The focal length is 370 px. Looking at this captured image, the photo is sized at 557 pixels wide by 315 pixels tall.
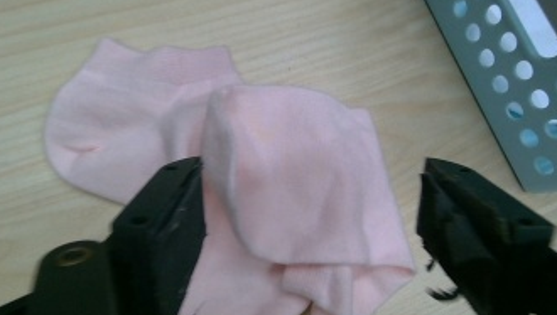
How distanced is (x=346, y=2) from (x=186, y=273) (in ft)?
0.601

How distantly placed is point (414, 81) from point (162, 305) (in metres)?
0.182

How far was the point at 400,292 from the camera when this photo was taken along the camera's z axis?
0.180 m

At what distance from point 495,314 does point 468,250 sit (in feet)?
0.042

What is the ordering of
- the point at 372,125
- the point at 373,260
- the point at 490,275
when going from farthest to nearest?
the point at 372,125 → the point at 373,260 → the point at 490,275

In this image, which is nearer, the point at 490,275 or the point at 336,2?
the point at 490,275

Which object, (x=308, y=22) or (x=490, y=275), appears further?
(x=308, y=22)

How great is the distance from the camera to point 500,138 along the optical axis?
0.199 metres

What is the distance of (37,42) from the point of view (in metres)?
0.186

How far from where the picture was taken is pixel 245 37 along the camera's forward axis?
0.656 ft

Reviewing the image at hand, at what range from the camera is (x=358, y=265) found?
16.0 centimetres

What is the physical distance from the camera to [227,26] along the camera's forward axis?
20.0cm

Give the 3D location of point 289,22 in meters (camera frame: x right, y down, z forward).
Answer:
(0.006, -0.075, 0.205)

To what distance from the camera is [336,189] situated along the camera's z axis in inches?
6.57

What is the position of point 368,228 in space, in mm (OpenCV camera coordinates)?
(42, 33, 167)

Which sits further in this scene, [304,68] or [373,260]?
[304,68]

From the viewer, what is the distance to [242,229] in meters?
0.160

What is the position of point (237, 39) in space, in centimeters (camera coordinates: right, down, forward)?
(-2.2, -6.4, 19.9)

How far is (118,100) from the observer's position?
18.4 centimetres

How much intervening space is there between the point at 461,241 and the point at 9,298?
0.183 m

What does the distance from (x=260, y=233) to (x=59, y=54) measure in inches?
5.36

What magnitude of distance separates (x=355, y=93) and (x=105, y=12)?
13.9 cm

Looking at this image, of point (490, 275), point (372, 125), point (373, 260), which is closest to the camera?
point (490, 275)
